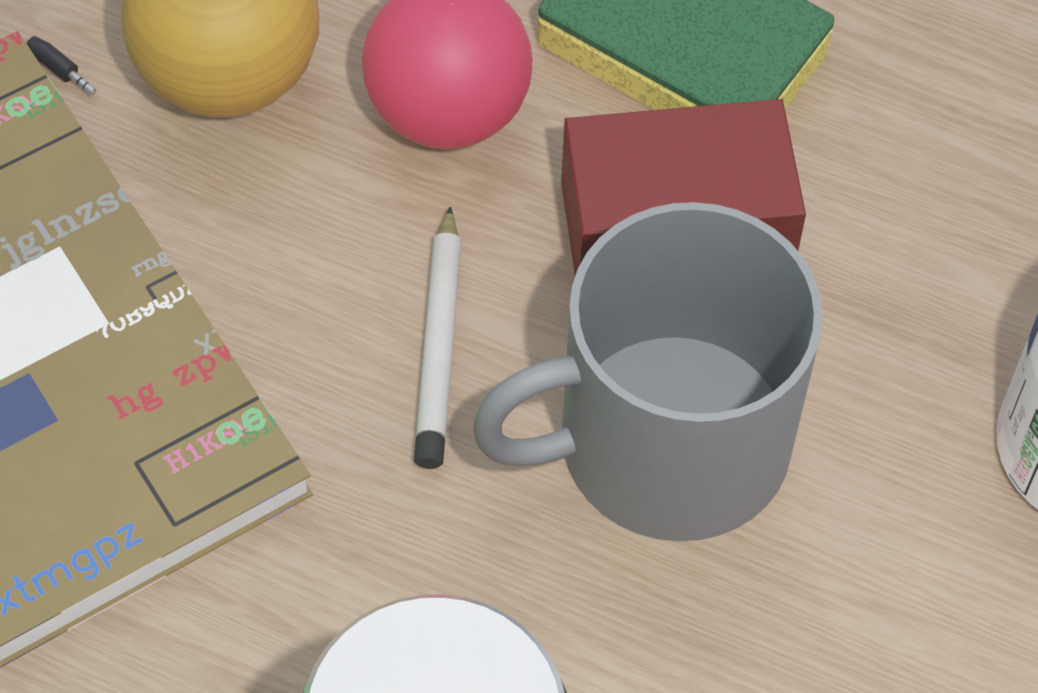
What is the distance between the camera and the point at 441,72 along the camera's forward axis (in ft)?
3.143

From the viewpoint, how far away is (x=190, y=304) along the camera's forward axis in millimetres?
955

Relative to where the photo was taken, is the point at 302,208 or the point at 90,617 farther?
the point at 302,208

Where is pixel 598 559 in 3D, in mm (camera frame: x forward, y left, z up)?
(925, -29, -78)

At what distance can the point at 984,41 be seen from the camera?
104.1cm

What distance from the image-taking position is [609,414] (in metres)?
0.866

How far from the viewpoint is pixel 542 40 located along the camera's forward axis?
3.378ft

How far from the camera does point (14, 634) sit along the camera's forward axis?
889 mm

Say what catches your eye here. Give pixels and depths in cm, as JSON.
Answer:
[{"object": "ball", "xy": [447, 69], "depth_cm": 95.8}, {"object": "plug", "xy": [58, 63], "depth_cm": 101.8}]

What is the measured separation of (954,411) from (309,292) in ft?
0.821

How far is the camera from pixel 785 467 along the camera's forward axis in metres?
0.926

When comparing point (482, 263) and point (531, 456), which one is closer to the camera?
point (531, 456)

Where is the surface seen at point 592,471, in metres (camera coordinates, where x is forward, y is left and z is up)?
(0.913, -0.026, -0.045)

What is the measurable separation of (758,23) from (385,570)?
27.1cm

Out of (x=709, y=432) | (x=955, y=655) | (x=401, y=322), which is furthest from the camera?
(x=401, y=322)

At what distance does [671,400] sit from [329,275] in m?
0.142

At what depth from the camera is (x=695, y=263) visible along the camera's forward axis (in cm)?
91.8

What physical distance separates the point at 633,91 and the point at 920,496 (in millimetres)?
204
